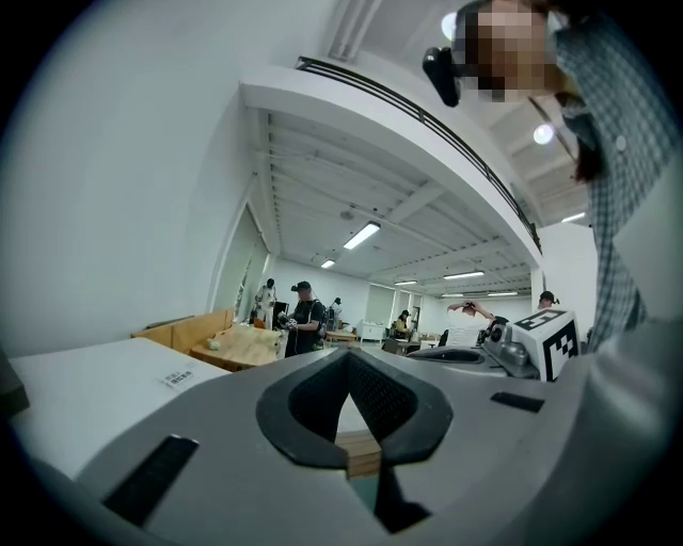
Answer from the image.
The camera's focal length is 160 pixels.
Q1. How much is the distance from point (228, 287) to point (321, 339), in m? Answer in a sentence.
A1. The actual distance between point (228, 287) and point (321, 339) is close to 1.805 m.

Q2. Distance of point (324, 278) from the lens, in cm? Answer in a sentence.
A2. From the viewpoint of this photo, point (324, 278) is 511.1 cm away.

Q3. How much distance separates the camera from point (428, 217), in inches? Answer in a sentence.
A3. The depth of point (428, 217) is 90.4 in.

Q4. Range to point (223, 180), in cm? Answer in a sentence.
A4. Point (223, 180) sits 108.9 cm from the camera.

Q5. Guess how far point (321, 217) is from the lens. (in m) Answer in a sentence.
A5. Point (321, 217) appears at a camera distance of 2.927 m.

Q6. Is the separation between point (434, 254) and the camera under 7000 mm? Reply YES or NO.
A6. YES.

